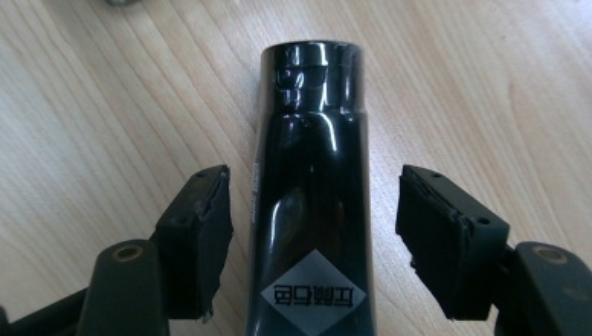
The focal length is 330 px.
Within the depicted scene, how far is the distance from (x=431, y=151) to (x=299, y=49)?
80 millimetres

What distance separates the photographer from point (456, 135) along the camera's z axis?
0.498 feet

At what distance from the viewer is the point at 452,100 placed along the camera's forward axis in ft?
0.497

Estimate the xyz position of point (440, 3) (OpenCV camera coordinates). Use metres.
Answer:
(0.065, -0.074, 0.151)

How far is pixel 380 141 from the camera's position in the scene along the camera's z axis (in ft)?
0.486

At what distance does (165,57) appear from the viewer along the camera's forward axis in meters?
0.138

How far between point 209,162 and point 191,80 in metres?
0.036

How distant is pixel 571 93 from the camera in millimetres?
157

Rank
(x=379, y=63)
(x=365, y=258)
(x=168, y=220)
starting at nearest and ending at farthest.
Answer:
(x=168, y=220), (x=365, y=258), (x=379, y=63)

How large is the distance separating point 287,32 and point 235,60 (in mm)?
25

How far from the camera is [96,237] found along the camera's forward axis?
0.135 meters

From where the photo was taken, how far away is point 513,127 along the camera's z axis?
0.154 meters

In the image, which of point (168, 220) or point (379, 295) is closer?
point (168, 220)

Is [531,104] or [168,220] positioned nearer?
[168,220]

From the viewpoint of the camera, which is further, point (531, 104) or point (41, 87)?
point (531, 104)

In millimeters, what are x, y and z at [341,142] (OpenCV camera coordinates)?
(15, -8, 112)

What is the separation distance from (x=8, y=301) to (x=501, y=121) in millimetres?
226

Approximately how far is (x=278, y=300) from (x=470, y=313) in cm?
6.9

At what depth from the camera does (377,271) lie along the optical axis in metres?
0.148

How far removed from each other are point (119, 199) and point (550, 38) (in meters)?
0.205

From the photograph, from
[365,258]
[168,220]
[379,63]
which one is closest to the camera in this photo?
[168,220]

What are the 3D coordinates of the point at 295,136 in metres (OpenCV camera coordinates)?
(0.000, -0.010, 0.112)

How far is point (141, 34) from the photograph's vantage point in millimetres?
137
